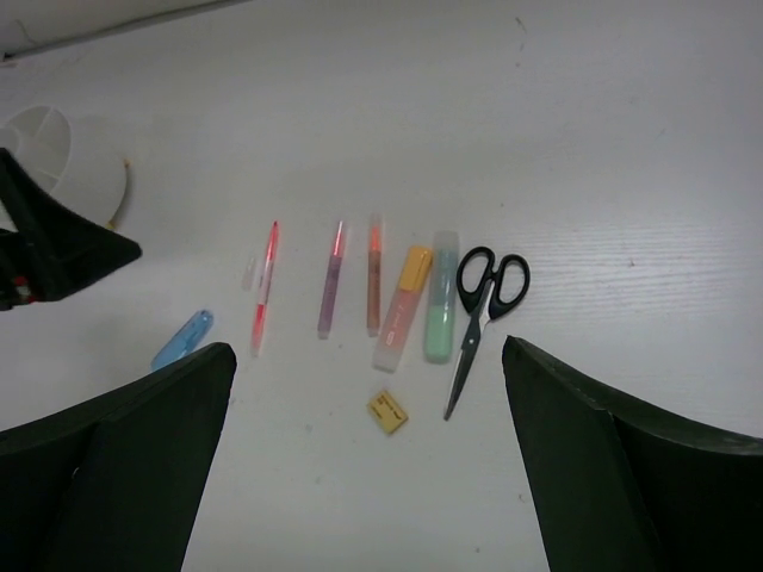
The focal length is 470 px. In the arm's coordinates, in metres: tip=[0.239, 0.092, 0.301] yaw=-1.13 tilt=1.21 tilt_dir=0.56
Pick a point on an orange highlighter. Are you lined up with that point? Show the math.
Orange highlighter: pixel (401, 315)
Going straight down, the gripper lands at: (477, 408)
Gap right in the image ≈ -0.062 m
Gap up in the image ≈ 0.086 m
Image right, in the arm's axes = (cos(yaw), sin(yaw)) = (cos(-1.13), sin(-1.13)) = (0.427, -0.904)
Image up, in the arm's axes = (-sin(yaw), cos(yaw)) = (0.904, 0.427)
Move = gap right * image right + gap up * image up = -0.062 * (0.427, -0.904) + 0.086 * (0.904, 0.427) = (0.051, 0.093) m
Target = tip + move = (0.239, 0.092) + (0.051, 0.093) = (0.290, 0.185) m
Distance to move = sqrt(0.051^2 + 0.093^2) = 0.106 m
Lined up (within 0.02 m)? 0.106 >= 0.02, so no
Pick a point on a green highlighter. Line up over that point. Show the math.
Green highlighter: pixel (441, 312)
Going straight down, the gripper lands at: (477, 408)
Gap right in the image ≈ -0.025 m
Gap up in the image ≈ 0.084 m
Image right, in the arm's axes = (cos(yaw), sin(yaw)) = (cos(-1.13), sin(-1.13)) = (0.427, -0.904)
Image up, in the arm's axes = (-sin(yaw), cos(yaw)) = (0.904, 0.427)
Move = gap right * image right + gap up * image up = -0.025 * (0.427, -0.904) + 0.084 * (0.904, 0.427) = (0.065, 0.058) m
Target = tip + move = (0.239, 0.092) + (0.065, 0.058) = (0.304, 0.150) m
Distance to move = sqrt(0.065^2 + 0.058^2) = 0.087 m
Lined up to begin with (within 0.02 m)? 0.087 >= 0.02, so no
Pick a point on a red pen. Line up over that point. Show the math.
Red pen: pixel (264, 292)
Going straight down, the gripper lands at: (477, 408)
Gap right in the image ≈ -0.211 m
Gap up in the image ≈ 0.124 m
Image right, in the arm's axes = (cos(yaw), sin(yaw)) = (cos(-1.13), sin(-1.13)) = (0.427, -0.904)
Image up, in the arm's axes = (-sin(yaw), cos(yaw)) = (0.904, 0.427)
Move = gap right * image right + gap up * image up = -0.211 * (0.427, -0.904) + 0.124 * (0.904, 0.427) = (0.022, 0.244) m
Target = tip + move = (0.239, 0.092) + (0.022, 0.244) = (0.261, 0.336) m
Distance to move = sqrt(0.022^2 + 0.244^2) = 0.245 m
Lined up to begin with (within 0.02 m)? 0.245 >= 0.02, so no
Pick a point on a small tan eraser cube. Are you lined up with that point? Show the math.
Small tan eraser cube: pixel (385, 410)
Going straight down, the gripper lands at: (477, 408)
Gap right in the image ≈ -0.078 m
Gap up in the image ≈ 0.000 m
Image right, in the arm's axes = (cos(yaw), sin(yaw)) = (cos(-1.13), sin(-1.13)) = (0.427, -0.904)
Image up, in the arm's axes = (-sin(yaw), cos(yaw)) = (0.904, 0.427)
Move = gap right * image right + gap up * image up = -0.078 * (0.427, -0.904) + 0.000 * (0.904, 0.427) = (-0.033, 0.071) m
Target = tip + move = (0.239, 0.092) + (-0.033, 0.071) = (0.206, 0.163) m
Distance to move = sqrt((-0.033)^2 + 0.071^2) = 0.078 m
Lined up (within 0.02 m)? 0.078 >= 0.02, so no
